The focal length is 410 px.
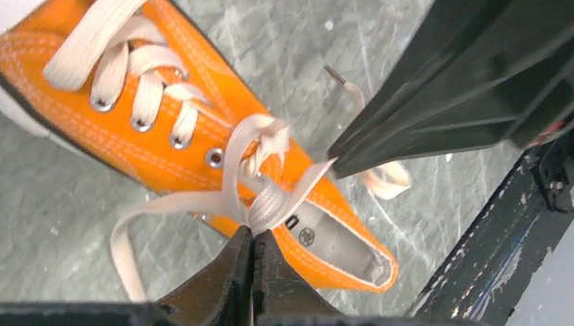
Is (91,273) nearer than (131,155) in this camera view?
No

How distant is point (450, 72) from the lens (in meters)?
0.150

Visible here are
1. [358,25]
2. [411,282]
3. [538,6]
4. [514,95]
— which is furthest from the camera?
[411,282]

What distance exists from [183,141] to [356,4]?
18.5cm

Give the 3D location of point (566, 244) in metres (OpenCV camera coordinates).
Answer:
(0.327, 0.096, 0.478)

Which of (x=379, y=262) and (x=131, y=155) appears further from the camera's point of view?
(x=379, y=262)

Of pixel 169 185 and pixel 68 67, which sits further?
pixel 169 185

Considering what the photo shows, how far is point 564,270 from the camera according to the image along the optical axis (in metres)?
0.478

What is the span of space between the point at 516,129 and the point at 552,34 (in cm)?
6.7

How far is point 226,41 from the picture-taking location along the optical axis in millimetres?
238

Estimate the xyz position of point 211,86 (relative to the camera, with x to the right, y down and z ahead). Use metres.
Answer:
(-0.036, -0.036, 0.194)

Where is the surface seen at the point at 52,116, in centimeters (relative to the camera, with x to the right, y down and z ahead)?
(-9.3, -1.8, 15.6)

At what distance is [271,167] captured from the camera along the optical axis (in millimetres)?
178

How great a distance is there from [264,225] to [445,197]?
24.5 centimetres

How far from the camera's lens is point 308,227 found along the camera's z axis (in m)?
0.227

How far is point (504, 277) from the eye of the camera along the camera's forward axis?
0.402 meters

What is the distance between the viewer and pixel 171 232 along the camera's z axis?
0.220 m

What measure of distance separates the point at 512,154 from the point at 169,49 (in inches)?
14.44

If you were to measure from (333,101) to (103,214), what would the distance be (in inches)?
6.47

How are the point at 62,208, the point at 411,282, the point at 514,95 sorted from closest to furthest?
the point at 514,95
the point at 62,208
the point at 411,282

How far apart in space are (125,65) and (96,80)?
12mm

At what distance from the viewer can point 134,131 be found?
0.167 meters

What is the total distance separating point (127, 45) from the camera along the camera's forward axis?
0.160 m
